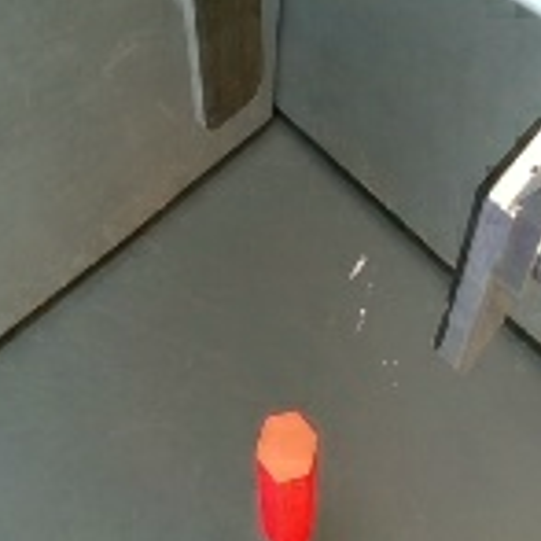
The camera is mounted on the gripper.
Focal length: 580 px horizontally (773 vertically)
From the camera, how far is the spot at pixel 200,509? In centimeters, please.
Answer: ~29.8cm.
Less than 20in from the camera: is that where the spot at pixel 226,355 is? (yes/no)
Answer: Yes.
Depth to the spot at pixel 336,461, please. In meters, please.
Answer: ~0.309m.
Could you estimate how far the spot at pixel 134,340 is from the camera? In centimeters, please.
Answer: ~35.4cm.
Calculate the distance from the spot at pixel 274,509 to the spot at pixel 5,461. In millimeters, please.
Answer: ~177mm.
